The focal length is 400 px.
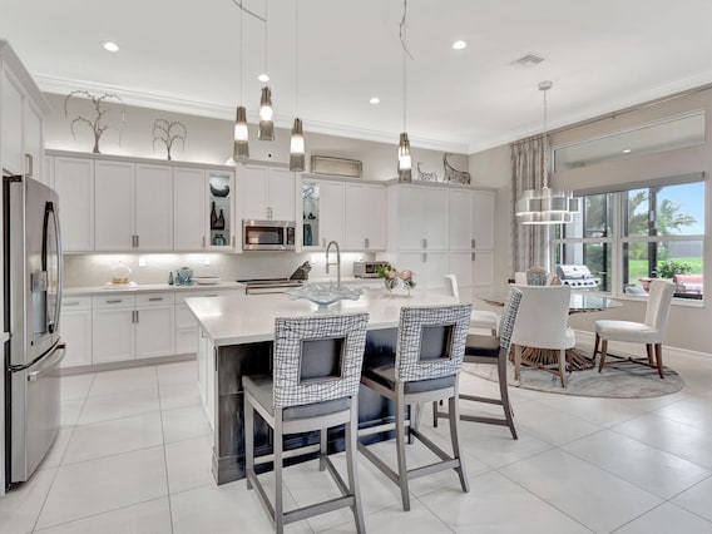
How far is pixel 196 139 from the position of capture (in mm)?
5203

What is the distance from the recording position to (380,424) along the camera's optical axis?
2.83 metres

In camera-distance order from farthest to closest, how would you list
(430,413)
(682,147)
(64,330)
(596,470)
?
(682,147) → (64,330) → (430,413) → (596,470)

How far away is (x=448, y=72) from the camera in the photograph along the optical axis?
4.38 m

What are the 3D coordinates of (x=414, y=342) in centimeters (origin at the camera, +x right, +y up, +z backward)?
(30, -39, -210)

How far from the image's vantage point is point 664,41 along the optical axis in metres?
3.83

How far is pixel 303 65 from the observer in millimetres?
4168

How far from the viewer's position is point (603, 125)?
556 centimetres

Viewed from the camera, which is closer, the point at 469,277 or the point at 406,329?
the point at 406,329

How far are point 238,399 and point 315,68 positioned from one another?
3.44 meters

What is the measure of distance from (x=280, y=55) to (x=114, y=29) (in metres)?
1.44

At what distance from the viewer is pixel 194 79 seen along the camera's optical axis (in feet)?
14.6

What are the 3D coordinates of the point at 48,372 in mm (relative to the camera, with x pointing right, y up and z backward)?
(-1934, -665, -2459)

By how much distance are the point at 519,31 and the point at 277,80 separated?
2.47 meters

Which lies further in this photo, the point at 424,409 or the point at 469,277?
the point at 469,277

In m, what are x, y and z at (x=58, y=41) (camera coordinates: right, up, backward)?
(-2.75, 2.08, -3.62)

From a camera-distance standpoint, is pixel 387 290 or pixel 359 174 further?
pixel 359 174

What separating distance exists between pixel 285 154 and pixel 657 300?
4818 millimetres

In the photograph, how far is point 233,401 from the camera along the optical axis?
2328 millimetres

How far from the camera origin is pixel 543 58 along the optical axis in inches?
162

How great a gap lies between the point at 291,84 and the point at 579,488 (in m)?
4.50

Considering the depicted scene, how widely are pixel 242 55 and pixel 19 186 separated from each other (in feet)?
8.38

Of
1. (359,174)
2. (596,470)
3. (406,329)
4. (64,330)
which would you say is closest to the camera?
(406,329)
